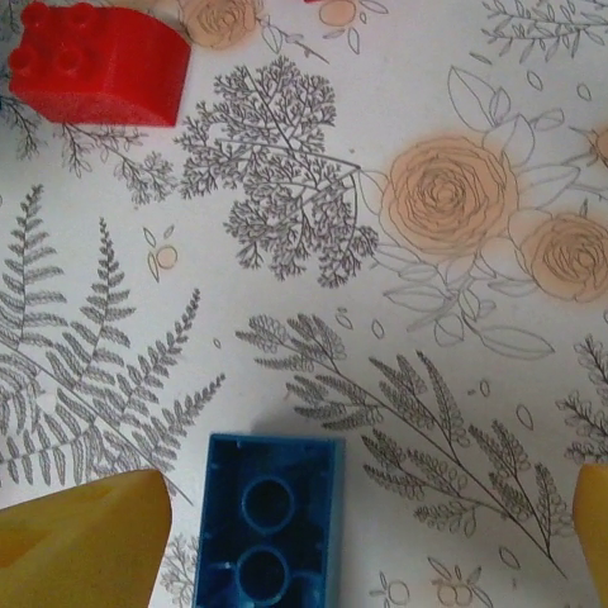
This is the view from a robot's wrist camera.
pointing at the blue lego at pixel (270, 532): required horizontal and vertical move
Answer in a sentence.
To center the blue lego at pixel (270, 532) on the tool axis, the gripper moves 24mm left and 27mm down.

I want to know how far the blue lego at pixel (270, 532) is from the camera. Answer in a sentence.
In camera coordinates, the blue lego at pixel (270, 532) has a depth of 117mm.

